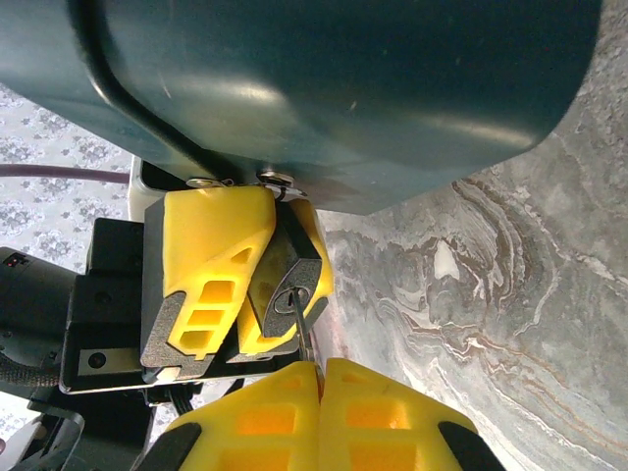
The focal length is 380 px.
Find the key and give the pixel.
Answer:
(300, 334)

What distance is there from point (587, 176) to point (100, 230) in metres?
0.173

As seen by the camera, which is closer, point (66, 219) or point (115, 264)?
point (115, 264)

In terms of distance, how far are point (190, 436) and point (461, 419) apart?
0.045m

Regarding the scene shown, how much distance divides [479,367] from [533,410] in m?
0.029

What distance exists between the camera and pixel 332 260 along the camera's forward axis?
0.396 m

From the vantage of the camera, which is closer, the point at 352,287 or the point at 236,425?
the point at 236,425

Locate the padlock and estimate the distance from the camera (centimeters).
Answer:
(283, 285), 11.6 centimeters

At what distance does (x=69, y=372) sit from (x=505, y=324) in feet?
0.518

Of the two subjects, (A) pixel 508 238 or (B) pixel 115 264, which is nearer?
(A) pixel 508 238

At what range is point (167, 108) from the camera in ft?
0.210

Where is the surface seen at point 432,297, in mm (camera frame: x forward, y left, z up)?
(185, -57, -30)

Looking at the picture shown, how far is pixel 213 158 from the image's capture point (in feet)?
0.301

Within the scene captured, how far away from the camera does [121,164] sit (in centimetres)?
70.3

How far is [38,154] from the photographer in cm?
67.9

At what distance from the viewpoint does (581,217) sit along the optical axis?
100mm

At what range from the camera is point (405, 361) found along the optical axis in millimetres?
222

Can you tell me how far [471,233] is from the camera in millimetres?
150

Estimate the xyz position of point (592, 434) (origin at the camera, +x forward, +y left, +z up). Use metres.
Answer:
(0.101, -0.074, -0.053)
